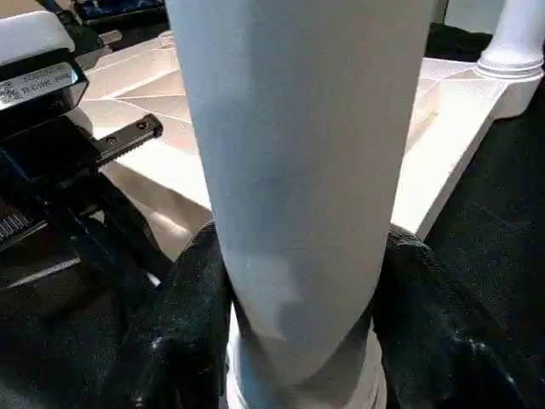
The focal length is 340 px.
Straight-line distance, the point at (371, 194) to the tube at pixel (298, 171): 0.7 in.
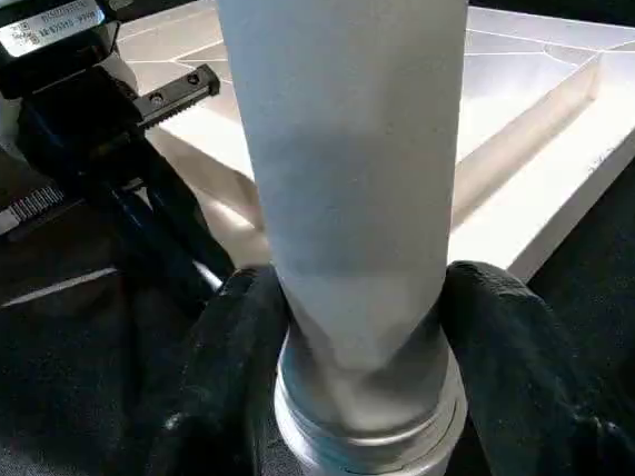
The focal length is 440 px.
Straight-line distance, the ringed collar at pixel (370, 442) to the point at (169, 47): 21.2 in.
